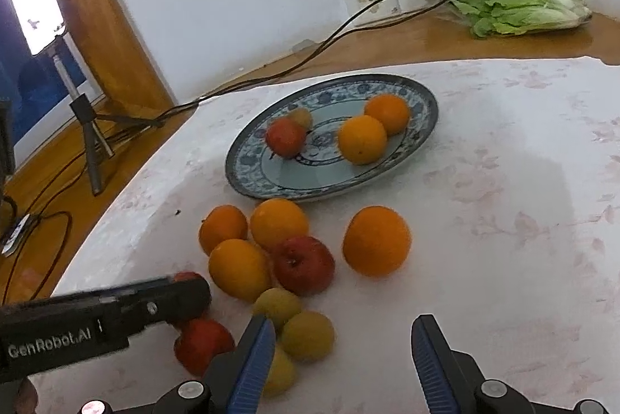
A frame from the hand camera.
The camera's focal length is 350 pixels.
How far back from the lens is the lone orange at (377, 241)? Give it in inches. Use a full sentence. The lone orange at (377, 241) lies at roughly 6 in from the camera.
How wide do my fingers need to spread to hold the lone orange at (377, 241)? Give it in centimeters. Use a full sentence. In reality, the lone orange at (377, 241) is 3 cm wide.
